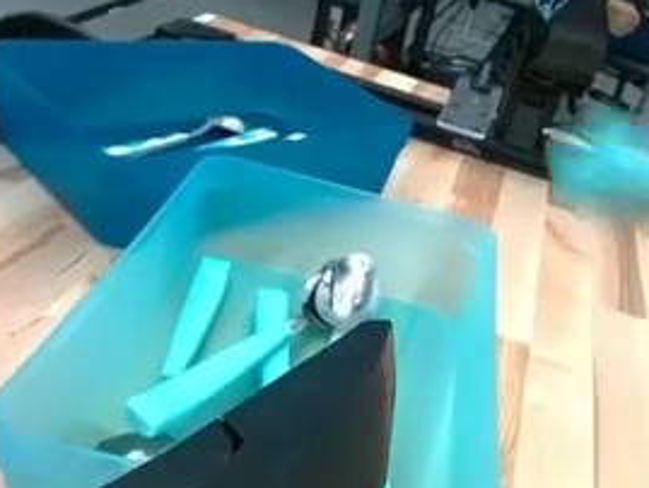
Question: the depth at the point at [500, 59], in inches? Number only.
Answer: 29.4

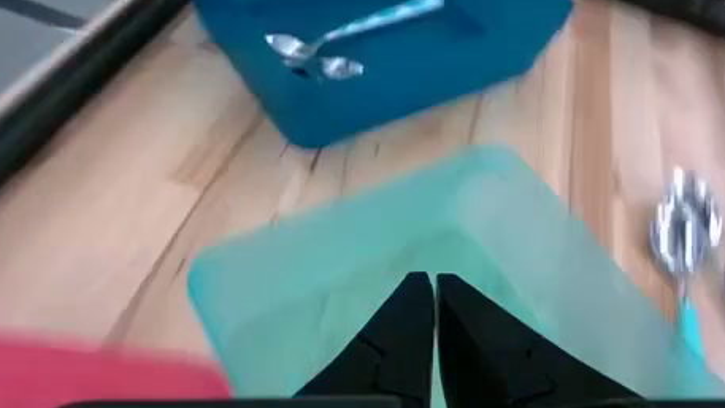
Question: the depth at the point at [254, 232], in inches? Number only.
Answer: 11.8

